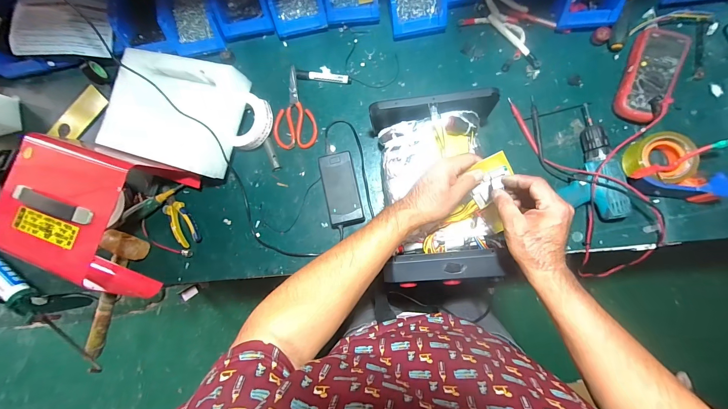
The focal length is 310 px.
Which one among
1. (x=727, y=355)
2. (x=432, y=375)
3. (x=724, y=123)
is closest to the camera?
(x=432, y=375)

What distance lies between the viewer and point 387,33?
69.7 centimetres

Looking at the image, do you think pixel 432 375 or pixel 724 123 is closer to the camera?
pixel 432 375

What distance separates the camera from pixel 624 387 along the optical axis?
0.313m

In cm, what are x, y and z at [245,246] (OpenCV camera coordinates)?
(-26.7, 9.6, 70.0)

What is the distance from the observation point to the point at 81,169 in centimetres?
53.7

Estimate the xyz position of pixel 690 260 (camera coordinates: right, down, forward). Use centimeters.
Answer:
(131.4, 22.7, 124.6)

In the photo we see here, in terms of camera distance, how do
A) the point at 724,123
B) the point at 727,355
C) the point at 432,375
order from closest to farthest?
the point at 432,375
the point at 724,123
the point at 727,355

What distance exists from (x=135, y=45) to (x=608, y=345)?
102.3cm

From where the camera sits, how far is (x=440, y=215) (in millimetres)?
426

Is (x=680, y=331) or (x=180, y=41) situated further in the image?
(x=680, y=331)

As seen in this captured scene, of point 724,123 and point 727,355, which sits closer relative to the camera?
point 724,123

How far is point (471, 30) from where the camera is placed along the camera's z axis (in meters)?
0.674

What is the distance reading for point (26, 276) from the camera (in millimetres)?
727

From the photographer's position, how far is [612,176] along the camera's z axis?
58.3cm

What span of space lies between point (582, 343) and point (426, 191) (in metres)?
0.249

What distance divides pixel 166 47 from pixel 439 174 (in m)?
0.710

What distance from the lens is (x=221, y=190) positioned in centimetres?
71.7

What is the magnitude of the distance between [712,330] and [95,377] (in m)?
2.523

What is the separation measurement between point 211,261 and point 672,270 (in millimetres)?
1698

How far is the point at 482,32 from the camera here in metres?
0.670

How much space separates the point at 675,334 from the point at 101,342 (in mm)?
1948

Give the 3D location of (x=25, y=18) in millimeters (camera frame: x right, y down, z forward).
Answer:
(-797, -438, 729)
